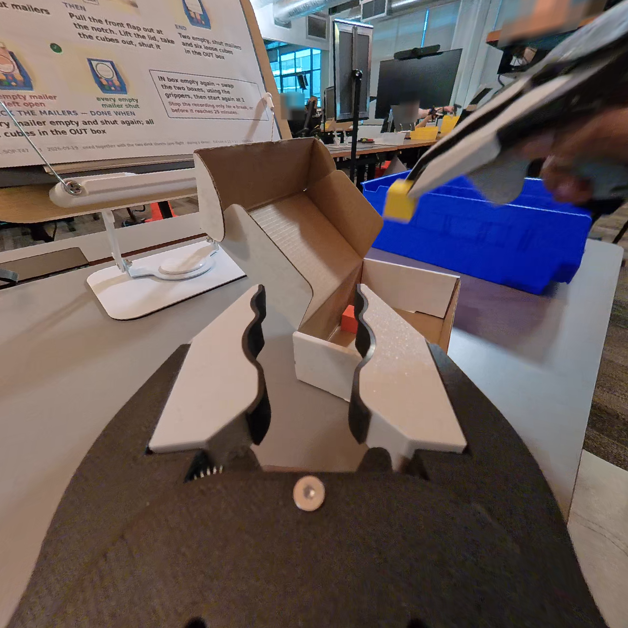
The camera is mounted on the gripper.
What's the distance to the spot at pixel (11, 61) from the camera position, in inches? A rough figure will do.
8 inches.
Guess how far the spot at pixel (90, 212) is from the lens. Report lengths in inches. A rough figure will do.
9 inches.
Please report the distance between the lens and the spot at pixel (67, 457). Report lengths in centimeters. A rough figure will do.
18 centimeters.
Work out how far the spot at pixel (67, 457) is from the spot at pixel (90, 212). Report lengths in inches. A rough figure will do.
8 inches.
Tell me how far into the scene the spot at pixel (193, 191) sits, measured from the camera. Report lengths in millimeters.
282 millimeters.
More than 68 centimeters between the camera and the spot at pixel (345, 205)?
No.
